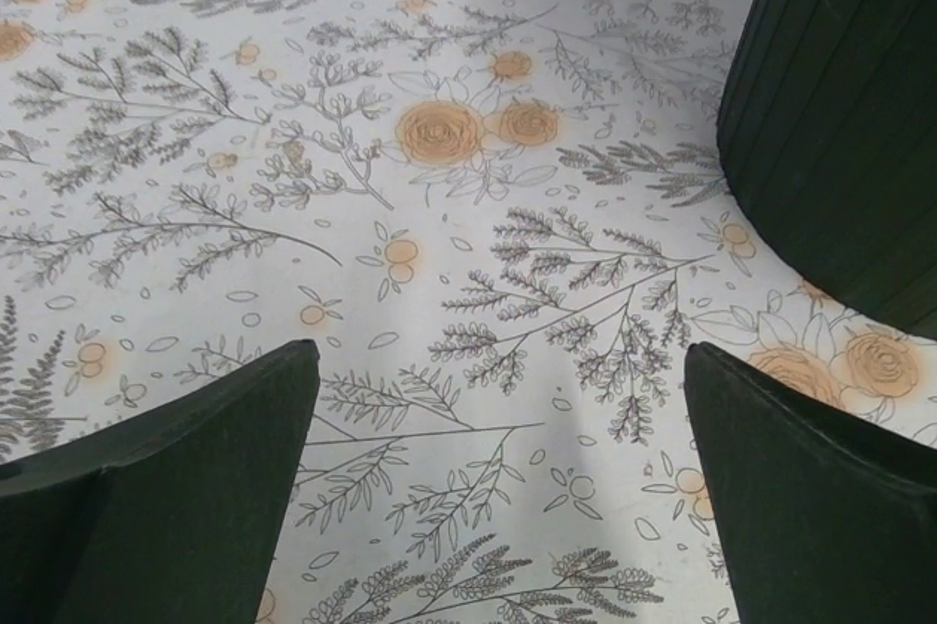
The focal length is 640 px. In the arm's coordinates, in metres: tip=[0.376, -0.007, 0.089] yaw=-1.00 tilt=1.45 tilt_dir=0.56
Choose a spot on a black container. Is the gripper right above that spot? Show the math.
Black container: pixel (933, 116)
Going straight down, the gripper lands at: (494, 456)
Error right in the image: about 0.120 m
Error up in the image: about 0.068 m
Image right, in the arm's axes = (cos(yaw), sin(yaw)) = (cos(-1.00), sin(-1.00)) = (0.540, -0.841)
Image up, in the arm's axes = (-sin(yaw), cos(yaw)) = (0.841, 0.540)
Move = error right * image right + error up * image up = 0.120 * (0.540, -0.841) + 0.068 * (0.841, 0.540) = (0.122, -0.064) m
Goal = tip + move = (0.376, -0.007) + (0.122, -0.064) = (0.498, -0.071) m
Distance to move = sqrt(0.122^2 + (-0.064)^2) = 0.138 m
Lined up (within 0.02 m)? 0.138 >= 0.02, so no
